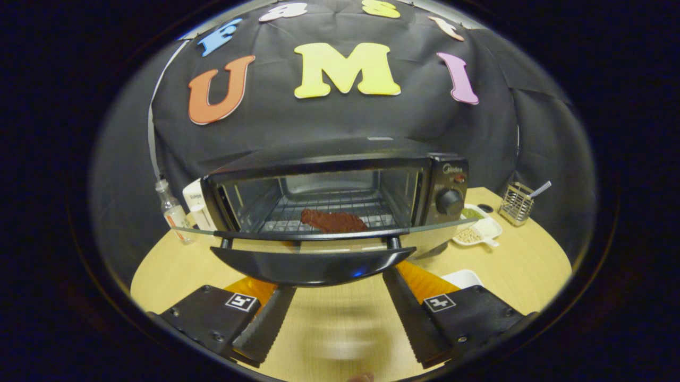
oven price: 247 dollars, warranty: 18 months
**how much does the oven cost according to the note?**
the oven costs 247 dollars.

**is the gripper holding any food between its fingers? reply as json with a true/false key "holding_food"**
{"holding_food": false}

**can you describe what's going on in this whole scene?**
a black toaster oven sits open on a light wooden table, with a reddish-brown piece of food on the rack inside. two gripper fingers reach in from the bottom near the oven door, and there are bottles on the left and white dishes on the right. behind it all is a dark cloth backdrop with big colorful letters on it.

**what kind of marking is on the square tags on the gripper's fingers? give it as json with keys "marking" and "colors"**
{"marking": "blocky square marker pattern", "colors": ["black", "white"]}

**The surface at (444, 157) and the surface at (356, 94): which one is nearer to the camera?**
The surface at (444, 157).

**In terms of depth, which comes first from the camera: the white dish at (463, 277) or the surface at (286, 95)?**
The white dish at (463, 277).

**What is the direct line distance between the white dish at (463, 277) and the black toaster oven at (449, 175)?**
16.0 cm.

